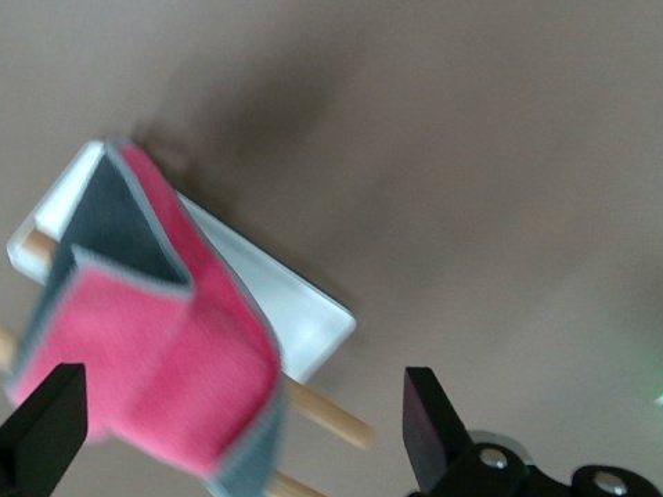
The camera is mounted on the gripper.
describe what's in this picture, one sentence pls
A pink and grey-blue cloth is draped over light wooden rods beside a white tray-like object, with black gripper fingers at the bottom edge.
Is the target, the cloth @ (150, 353), left or right of where the fingers are?
left
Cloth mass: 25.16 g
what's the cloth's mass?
25.16 g
depth from camera for the cloth @ (150, 353)
Answer in cm. Digits only.
25.8
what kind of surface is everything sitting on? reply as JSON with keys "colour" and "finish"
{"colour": "greyish beige", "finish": "plain and smooth-looking"}
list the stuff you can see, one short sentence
A pink and grey cloth, wooden rods, a white tray-like object and black gripper parts.
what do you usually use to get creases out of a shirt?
An iron
